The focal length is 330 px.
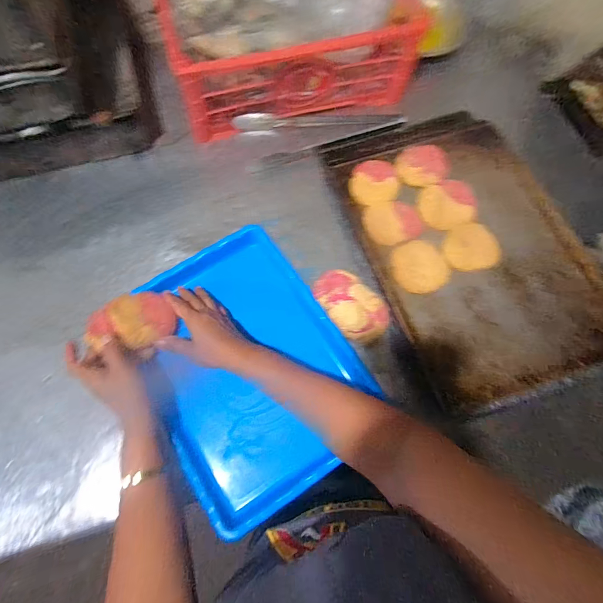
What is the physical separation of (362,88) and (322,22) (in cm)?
15.5

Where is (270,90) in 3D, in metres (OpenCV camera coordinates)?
(-0.059, -0.388, 0.614)

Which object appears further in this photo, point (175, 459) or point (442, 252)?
point (442, 252)

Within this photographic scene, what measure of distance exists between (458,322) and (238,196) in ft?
1.40

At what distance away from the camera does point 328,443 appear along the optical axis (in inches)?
14.69

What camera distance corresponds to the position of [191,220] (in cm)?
58.7

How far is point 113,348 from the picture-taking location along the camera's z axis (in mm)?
405

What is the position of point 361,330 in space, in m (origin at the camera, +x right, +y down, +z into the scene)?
(0.090, 0.045, 0.504)

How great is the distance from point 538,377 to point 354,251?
33.3cm

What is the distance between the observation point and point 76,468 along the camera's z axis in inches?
16.99

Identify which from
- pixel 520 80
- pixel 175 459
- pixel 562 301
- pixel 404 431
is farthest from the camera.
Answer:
pixel 520 80

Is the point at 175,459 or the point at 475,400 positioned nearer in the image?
the point at 175,459

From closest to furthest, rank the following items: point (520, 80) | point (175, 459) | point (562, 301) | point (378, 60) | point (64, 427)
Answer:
1. point (175, 459)
2. point (64, 427)
3. point (562, 301)
4. point (378, 60)
5. point (520, 80)

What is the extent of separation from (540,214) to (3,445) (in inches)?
35.82

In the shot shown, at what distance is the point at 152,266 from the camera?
0.56m

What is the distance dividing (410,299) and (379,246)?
102 mm

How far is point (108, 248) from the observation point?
55.5 centimetres

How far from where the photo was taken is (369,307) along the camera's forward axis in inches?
19.96

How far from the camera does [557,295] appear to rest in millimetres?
545

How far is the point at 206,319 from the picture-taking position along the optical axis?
427 mm

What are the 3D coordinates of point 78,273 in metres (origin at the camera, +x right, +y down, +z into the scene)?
(-0.377, -0.047, 0.534)

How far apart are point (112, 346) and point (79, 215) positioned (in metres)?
0.30

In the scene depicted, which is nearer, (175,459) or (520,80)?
(175,459)
